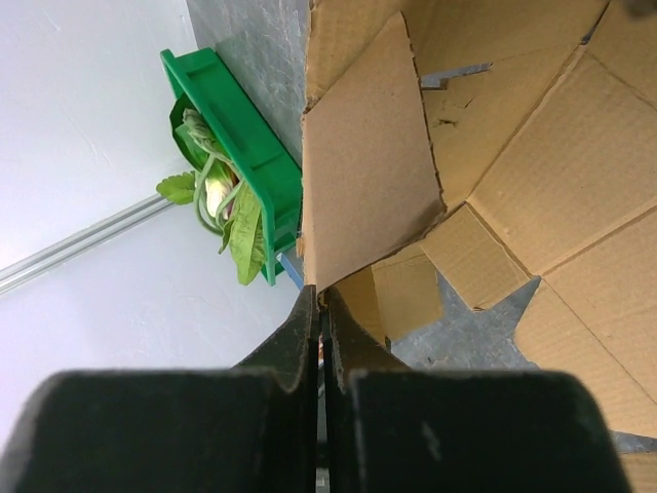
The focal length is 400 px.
**Question:** Which of these two is further from the camera: pixel (172, 121), pixel (112, 356)?
**Answer:** pixel (112, 356)

**Question:** So how far away from us is pixel (624, 66) in this picture, in m?
**Answer:** roughly 0.131 m

**Question:** Between pixel (404, 81) and pixel (112, 356), how far is it, in m?
**Answer:** roughly 0.817 m

**Question:** Tell me the distance between pixel (172, 121) and pixel (531, 337). Use m.
**Answer:** roughly 0.492 m

**Question:** I'm wondering how far pixel (109, 25) is from pixel (488, 76). Use m.
**Answer:** roughly 0.539 m

**Question:** Which is closer to the camera if you compare pixel (488, 76) and pixel (109, 25)?
**Answer:** pixel (488, 76)

**Question:** Give me the range from the camera to pixel (531, 337). Use m.
**Answer:** roughly 0.233 m

